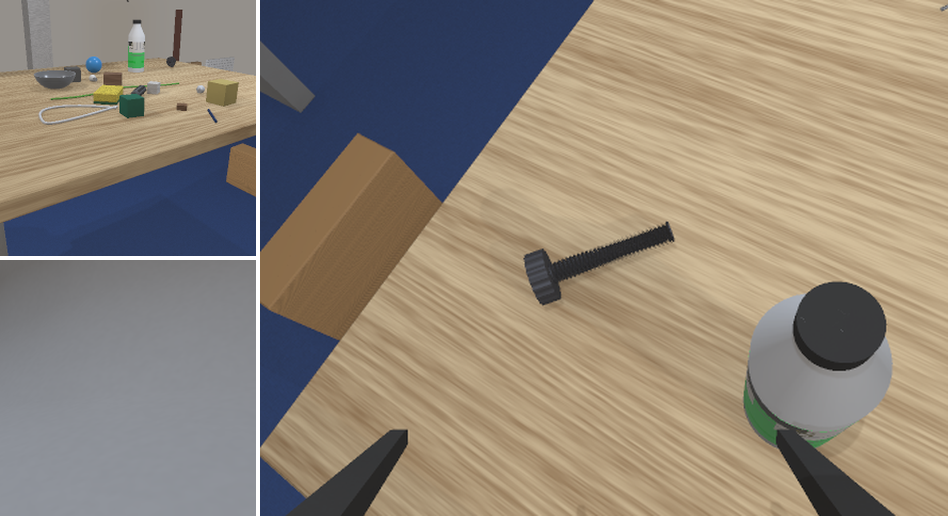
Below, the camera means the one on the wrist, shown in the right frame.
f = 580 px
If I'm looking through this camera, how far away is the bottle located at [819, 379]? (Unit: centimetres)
22.4 centimetres or so.

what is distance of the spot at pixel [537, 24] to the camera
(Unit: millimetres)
It's about 1787 millimetres away.

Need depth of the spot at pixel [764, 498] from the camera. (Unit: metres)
About 0.348 metres from the camera.

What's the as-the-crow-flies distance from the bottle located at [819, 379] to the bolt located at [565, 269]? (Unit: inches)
Roughly 8.5 inches.

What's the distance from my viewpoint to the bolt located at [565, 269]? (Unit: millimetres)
406 millimetres or so.

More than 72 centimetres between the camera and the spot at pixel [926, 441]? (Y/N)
N.

